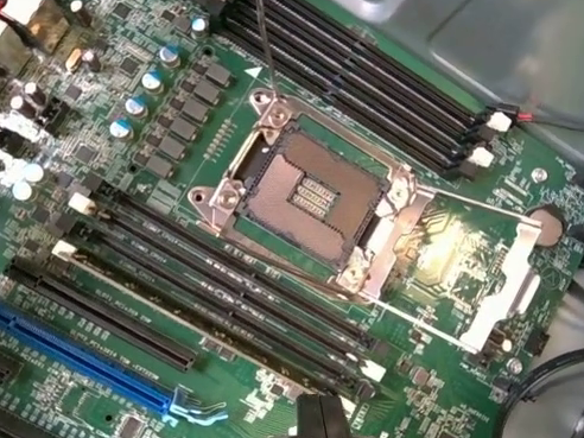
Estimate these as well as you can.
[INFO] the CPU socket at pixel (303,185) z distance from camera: 0.23m
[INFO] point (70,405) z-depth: 0.20m
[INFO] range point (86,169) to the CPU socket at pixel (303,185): 0.10m
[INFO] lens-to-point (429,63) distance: 0.24m
